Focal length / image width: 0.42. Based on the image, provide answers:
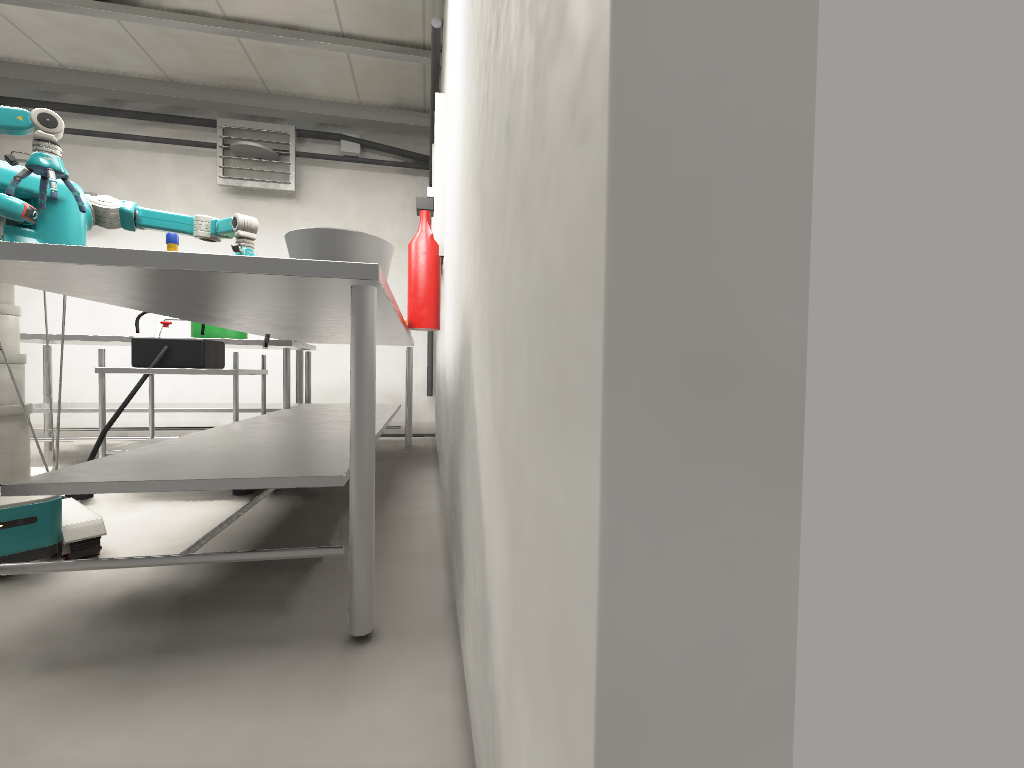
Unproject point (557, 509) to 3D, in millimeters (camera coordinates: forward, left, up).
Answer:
(298, -30, -84)

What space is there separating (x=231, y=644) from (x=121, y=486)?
465 millimetres

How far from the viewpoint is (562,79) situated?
298mm

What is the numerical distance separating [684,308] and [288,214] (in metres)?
5.000

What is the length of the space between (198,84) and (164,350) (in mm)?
3188

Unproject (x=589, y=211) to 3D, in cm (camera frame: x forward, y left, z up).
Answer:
(24.5, -4.3, 9.5)

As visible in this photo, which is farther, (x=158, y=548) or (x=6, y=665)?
(x=158, y=548)

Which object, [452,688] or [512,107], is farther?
[452,688]

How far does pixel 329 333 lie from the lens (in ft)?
8.635

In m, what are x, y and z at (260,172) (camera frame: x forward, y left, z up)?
(4.185, 2.365, 1.989)

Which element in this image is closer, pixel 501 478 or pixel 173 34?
pixel 501 478

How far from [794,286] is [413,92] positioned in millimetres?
4715

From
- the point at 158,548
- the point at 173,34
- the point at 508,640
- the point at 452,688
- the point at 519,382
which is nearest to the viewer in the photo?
the point at 519,382

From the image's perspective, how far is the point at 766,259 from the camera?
0.237 meters

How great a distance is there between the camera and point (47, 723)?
81.9cm

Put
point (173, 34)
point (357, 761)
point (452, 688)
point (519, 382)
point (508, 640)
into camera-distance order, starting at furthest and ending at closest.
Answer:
point (173, 34)
point (452, 688)
point (357, 761)
point (508, 640)
point (519, 382)

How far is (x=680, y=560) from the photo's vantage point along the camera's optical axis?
0.233 meters

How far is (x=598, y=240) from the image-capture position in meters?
0.231

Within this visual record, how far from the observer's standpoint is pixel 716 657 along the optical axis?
239mm

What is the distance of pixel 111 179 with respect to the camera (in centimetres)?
408.2

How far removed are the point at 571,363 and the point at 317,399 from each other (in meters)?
4.649

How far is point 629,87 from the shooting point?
220 millimetres

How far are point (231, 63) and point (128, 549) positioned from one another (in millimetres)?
3984
